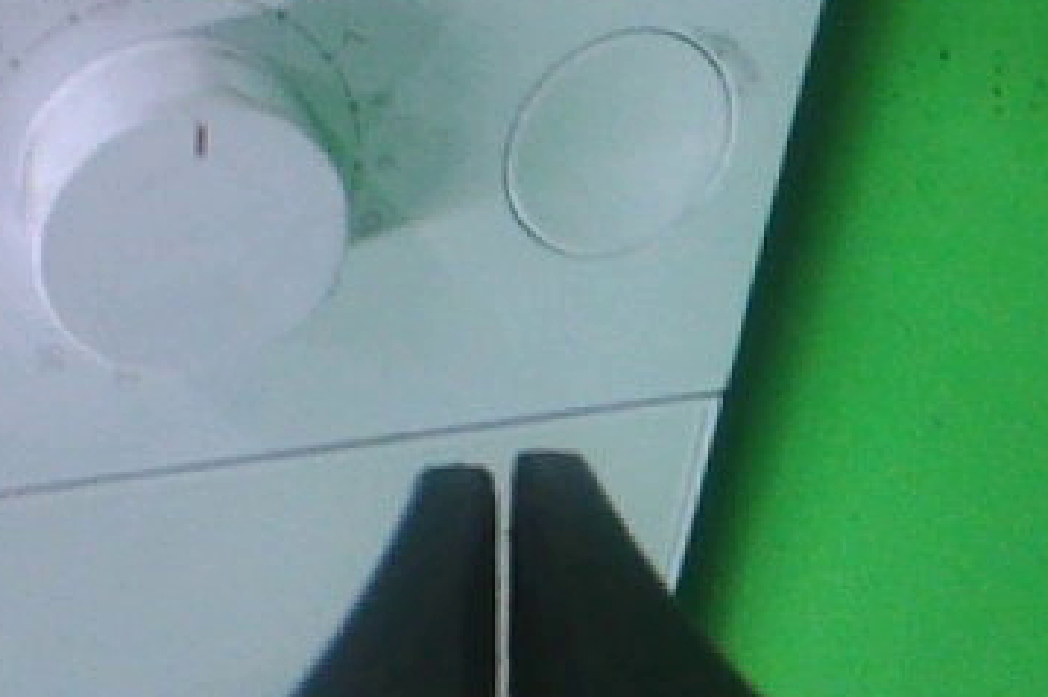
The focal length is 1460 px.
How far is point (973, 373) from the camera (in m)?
0.20
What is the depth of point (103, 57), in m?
0.17
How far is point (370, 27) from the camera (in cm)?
17.4
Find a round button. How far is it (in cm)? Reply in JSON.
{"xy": [619, 142], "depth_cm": 19.3}
